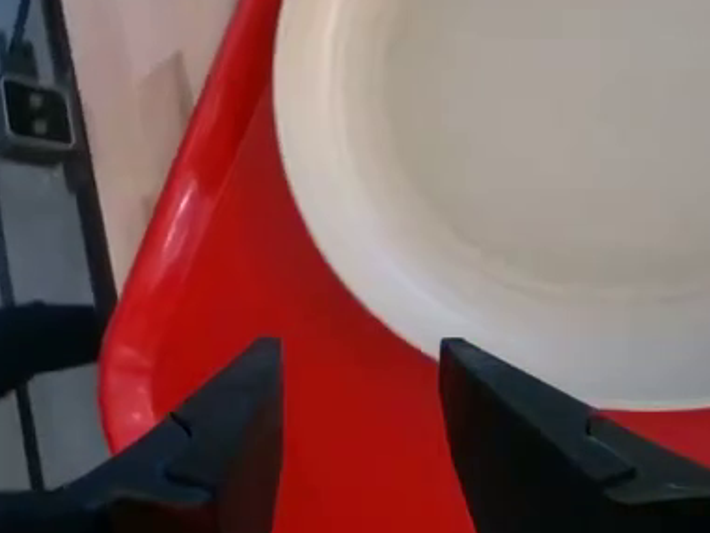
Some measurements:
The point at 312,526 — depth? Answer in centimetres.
I'd say 28.4 centimetres.

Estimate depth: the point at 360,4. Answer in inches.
10.3 inches or so.

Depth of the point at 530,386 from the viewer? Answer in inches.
Estimated at 3.4 inches.

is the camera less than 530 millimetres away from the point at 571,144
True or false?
True.

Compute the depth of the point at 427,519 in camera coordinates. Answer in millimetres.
It's roughly 256 millimetres from the lens.

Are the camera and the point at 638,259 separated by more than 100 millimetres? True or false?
True.

